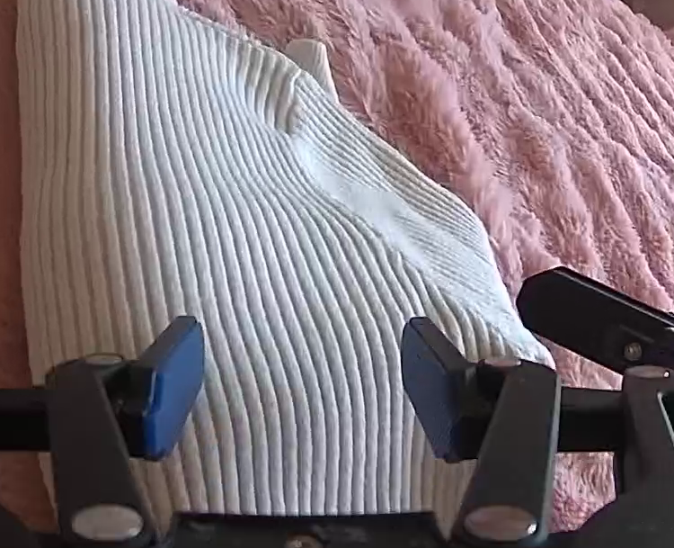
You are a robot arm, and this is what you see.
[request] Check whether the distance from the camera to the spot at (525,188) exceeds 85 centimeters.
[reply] No
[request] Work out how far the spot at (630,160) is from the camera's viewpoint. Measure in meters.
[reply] 0.558
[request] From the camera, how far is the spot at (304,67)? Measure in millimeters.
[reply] 331
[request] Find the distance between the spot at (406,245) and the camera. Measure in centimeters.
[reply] 27.0
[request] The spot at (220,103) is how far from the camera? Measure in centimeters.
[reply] 26.1
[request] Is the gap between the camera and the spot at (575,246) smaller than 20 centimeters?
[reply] No
